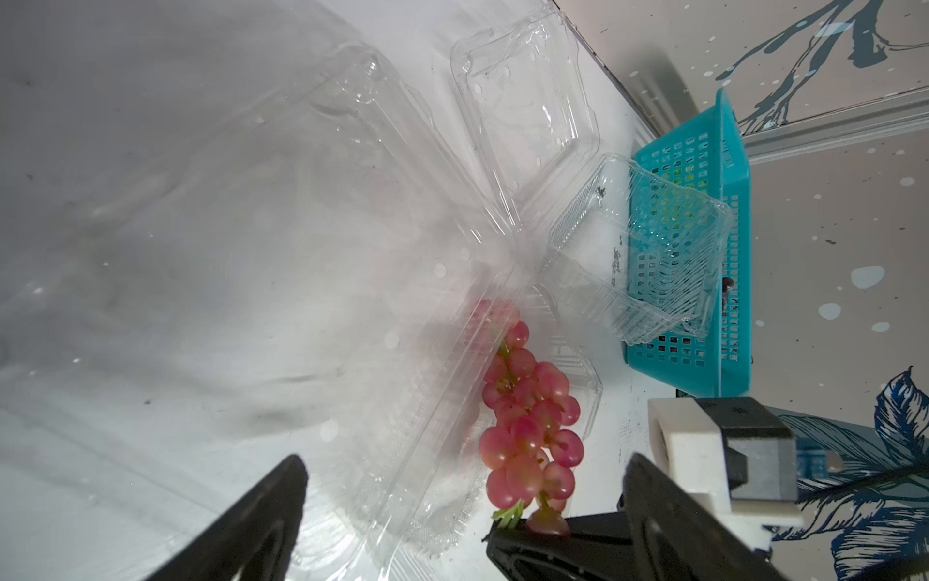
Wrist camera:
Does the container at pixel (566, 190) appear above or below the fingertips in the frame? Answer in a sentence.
The container at pixel (566, 190) appears above the fingertips in the frame.
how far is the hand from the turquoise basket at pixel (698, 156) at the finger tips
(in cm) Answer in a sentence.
The separation between the fingertips and the turquoise basket measures 43.6 cm.
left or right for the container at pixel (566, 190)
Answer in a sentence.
Aligning the TCP with the container at pixel (566, 190) requires a shift to the right.
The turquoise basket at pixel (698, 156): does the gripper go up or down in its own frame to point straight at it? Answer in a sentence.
For pointing at the turquoise basket at pixel (698, 156), the required vertical shift in the gripper's own frame is up.
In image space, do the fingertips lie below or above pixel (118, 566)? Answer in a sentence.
In the picture, the fingertips are above pixel (118, 566).
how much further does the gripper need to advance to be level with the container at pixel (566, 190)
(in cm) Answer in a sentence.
Counting only the direction the gripper points, the container at pixel (566, 190) is ahead of the jaw tips by 27.6 cm.
